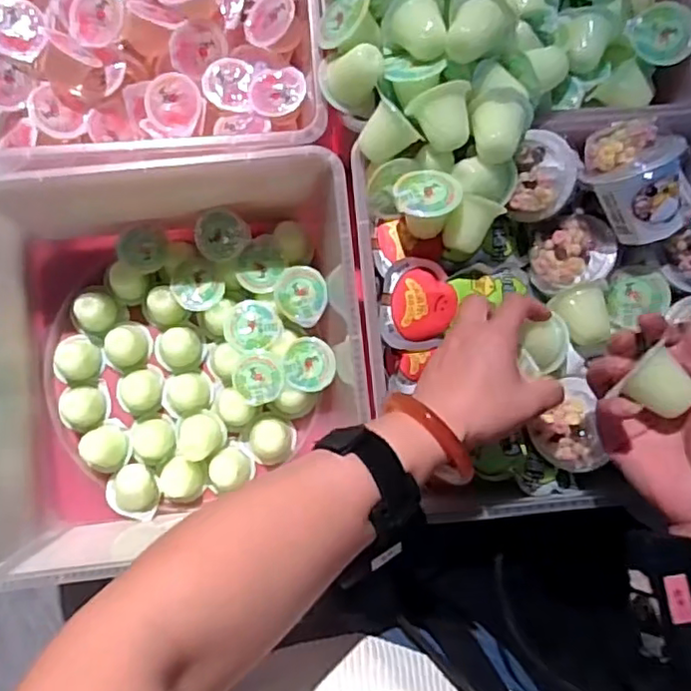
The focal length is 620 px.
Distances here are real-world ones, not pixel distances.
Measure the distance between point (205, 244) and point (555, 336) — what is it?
0.987 feet

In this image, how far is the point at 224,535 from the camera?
0.29 m

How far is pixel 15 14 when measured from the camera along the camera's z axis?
1.595 feet

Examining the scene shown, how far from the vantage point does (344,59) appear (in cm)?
45.1

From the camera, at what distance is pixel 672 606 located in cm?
33.9

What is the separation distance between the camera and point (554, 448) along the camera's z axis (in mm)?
472

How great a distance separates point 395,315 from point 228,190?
0.18 metres

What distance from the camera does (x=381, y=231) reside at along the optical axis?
1.575 ft

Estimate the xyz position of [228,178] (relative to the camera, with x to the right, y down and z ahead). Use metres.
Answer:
(-0.095, -0.135, 0.492)

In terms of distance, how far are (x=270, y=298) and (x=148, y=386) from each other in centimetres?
13.9

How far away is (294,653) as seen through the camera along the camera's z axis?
0.40m

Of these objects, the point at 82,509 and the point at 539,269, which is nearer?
the point at 539,269

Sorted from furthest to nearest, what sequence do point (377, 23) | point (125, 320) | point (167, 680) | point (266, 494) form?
point (125, 320)
point (377, 23)
point (266, 494)
point (167, 680)

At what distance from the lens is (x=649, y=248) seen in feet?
1.61

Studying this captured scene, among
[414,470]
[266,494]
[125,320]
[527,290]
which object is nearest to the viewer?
[266,494]

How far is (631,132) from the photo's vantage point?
458 mm

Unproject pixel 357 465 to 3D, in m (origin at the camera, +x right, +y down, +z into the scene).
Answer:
(0.006, 0.065, 0.339)

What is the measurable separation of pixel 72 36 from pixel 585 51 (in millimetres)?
426

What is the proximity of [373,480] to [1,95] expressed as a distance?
1.470 feet

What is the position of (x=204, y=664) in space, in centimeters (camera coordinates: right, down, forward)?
(-6.1, 13.9, 26.8)

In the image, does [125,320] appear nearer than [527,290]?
No

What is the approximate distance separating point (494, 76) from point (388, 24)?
0.286ft

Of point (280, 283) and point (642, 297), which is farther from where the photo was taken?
point (280, 283)
